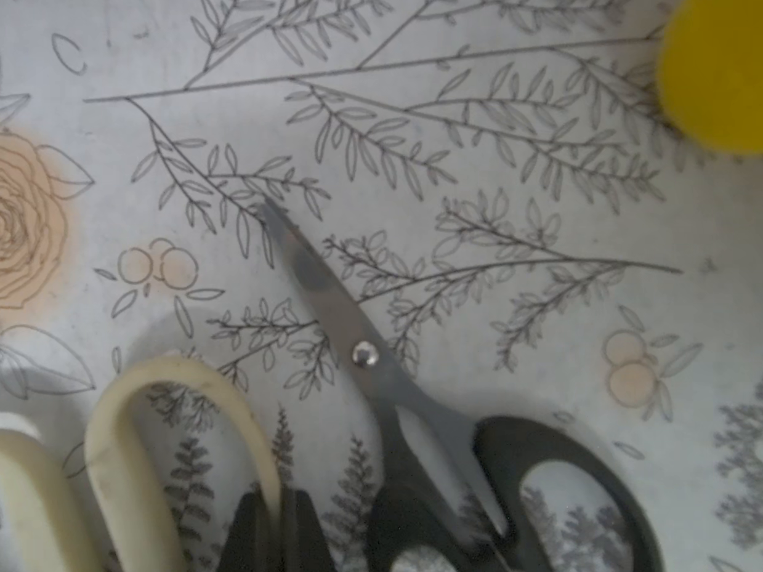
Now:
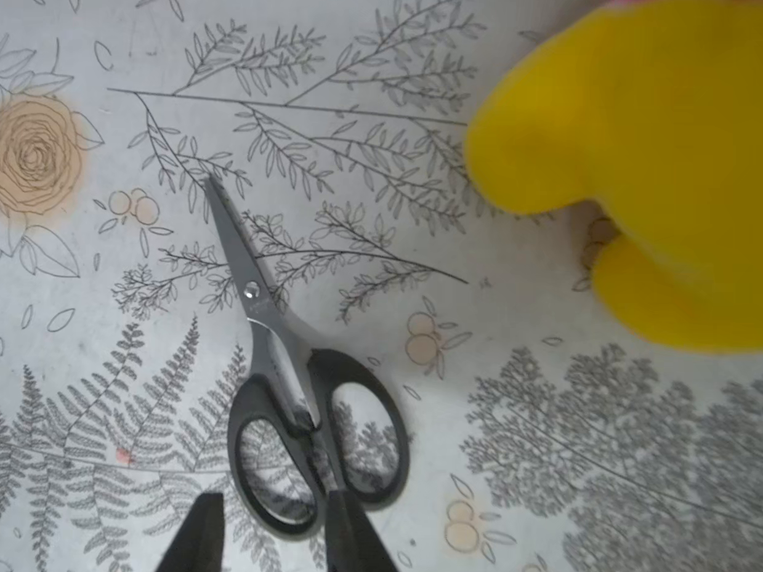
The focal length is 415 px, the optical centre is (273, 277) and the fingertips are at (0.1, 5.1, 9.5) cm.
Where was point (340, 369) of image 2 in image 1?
[527, 445]
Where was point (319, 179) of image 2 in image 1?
[431, 166]
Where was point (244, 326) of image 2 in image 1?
[359, 408]
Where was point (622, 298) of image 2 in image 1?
out of view
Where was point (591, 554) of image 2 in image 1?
out of view
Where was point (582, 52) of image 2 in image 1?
out of view
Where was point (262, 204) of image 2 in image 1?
[351, 221]
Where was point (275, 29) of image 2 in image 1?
out of view
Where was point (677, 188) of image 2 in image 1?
out of view
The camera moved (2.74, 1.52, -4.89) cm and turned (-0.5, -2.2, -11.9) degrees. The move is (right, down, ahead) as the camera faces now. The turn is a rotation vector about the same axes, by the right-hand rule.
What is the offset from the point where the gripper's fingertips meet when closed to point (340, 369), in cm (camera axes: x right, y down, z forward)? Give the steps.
Match in image 1: (527, 445)
Lens distortion: small
Without the rotation = (527, 445) rotated by (0.5, 2.2, 11.9) degrees = (507, 496)
Disparity in x = 507 − 340 = 167 px
Pixels from centre = 507 − 273 = 234 px
Depth = (focal length × move right − pixels from centre × move ahead) / disparity = (415 × 2.74 − 234 × (-4.89)) / 167 = (1137.1 − (-1144.26)) / 167 = 2281.36 / 167 = 13.7 cm
Right of the camera ≈ 2.2 cm
Down from the camera ≈ 2.8 cm
Offset = (right, down, depth) − fingertips = (2.2, 2.8, 13.7) − (0.1, 5.1, 9.5) = (2.1, -2.3, 4.2) cm
Between the fingers? no
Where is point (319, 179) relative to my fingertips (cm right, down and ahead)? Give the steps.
Match in image 1: (431, 166)
Lens distortion: small
Without the rotation = (431, 166) rotated by (0.5, 2.2, 11.9) degrees = (470, 198)
Disparity in x = 470 − 319 = 151 px
Pixels from centre = 470 − 273 = 197 px
Depth = (focal length × move right − pixels from centre × move ahead) / disparity = (415 × 2.74 − 197 × (-4.89)) / 151 = (1137.1 − (-963.33)) / 151 = 2100.43 / 151 = 13.9 cm
Right of the camera ≈ 1.6 cm
Down from the camera ≈ -3.1 cm
Offset = (right, down, depth) − fingertips = (1.6, -3.1, 13.9) − (0.1, 5.1, 9.5) = (1.5, -8.2, 4.4) cm
Between the fingers? no
